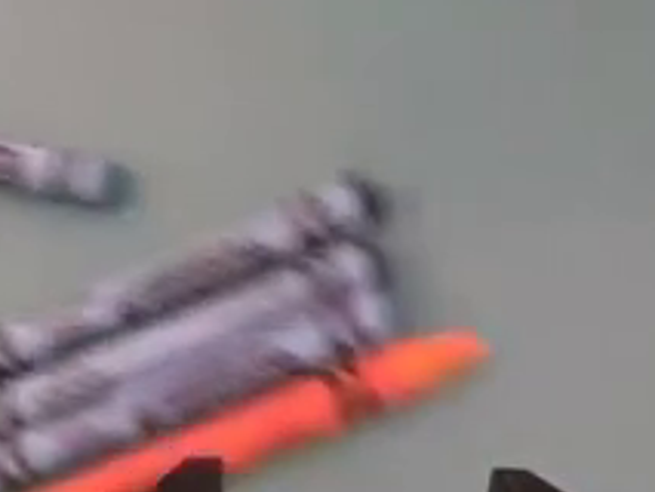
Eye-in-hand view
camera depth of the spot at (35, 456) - 16.0 centimetres
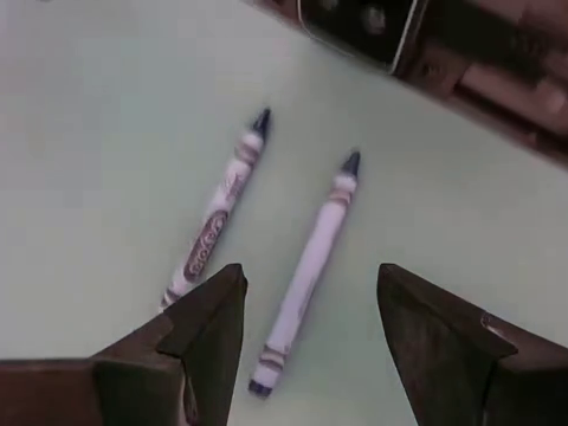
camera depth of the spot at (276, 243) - 14.1 centimetres
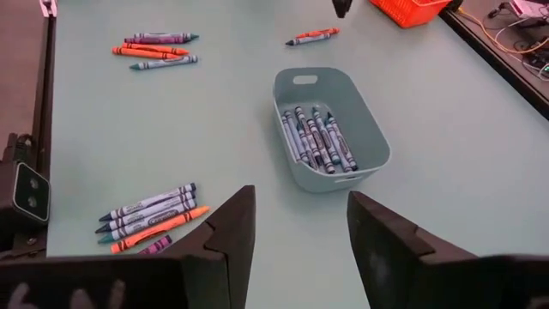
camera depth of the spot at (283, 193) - 30.9 centimetres
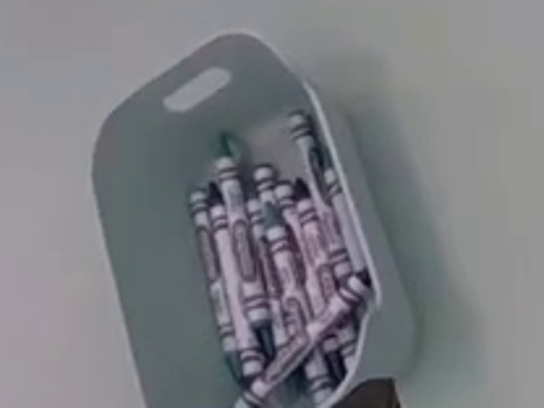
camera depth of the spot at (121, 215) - 38.0 centimetres
